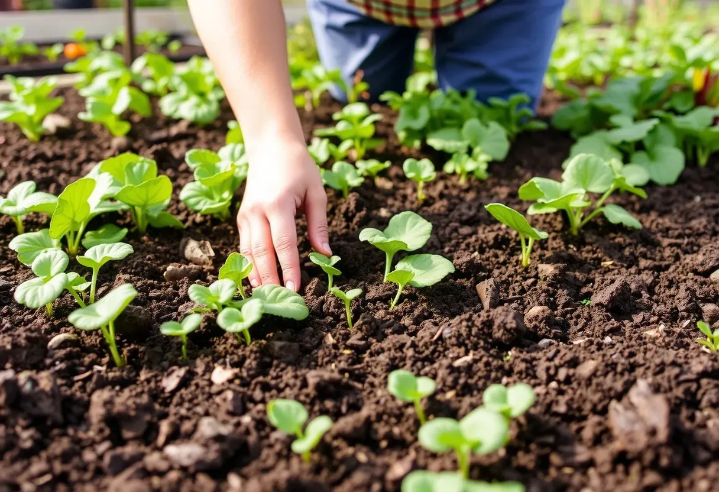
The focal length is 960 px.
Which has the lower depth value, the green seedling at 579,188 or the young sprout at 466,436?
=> young sprout
